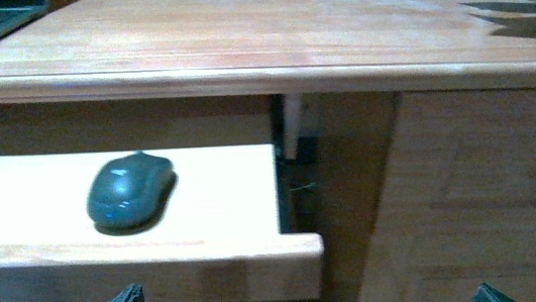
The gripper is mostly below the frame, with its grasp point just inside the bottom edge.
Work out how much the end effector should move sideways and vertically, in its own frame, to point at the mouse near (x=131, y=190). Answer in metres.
Left 0.112 metres, down 0.067 metres.
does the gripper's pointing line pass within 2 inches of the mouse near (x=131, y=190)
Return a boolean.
False
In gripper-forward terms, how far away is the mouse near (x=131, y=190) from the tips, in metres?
0.188 metres.
